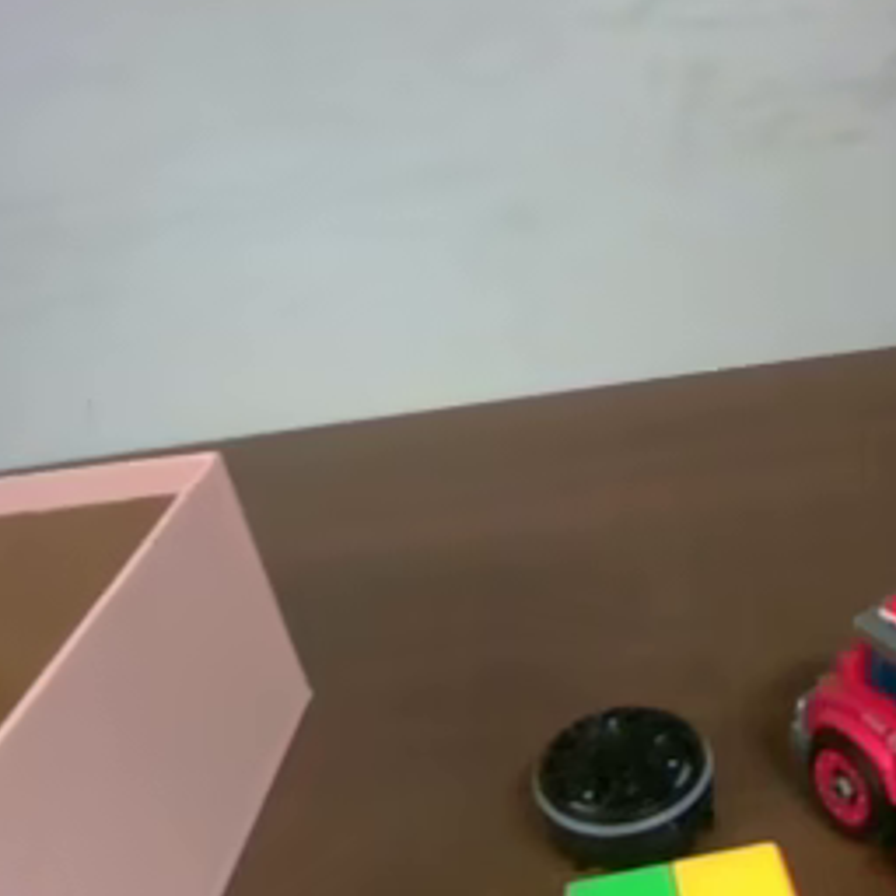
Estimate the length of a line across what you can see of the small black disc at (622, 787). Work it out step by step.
True size ≈ 5.2 cm
Endpoints: (533, 787), (712, 787)
Size in pixels = 712 - 533 = 179 px
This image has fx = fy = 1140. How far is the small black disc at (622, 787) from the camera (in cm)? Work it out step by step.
Depth = focal length · true size / size in pixels = 1140 · 5.2 / 179 = 33.1 cm
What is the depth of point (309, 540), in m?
0.531
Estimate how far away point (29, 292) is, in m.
0.624
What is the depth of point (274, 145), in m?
0.581
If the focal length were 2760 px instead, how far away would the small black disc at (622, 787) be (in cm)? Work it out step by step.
Depth = focal length · true size / size in pixels = 2760 · 5.2 / 179 = 80.2 cm
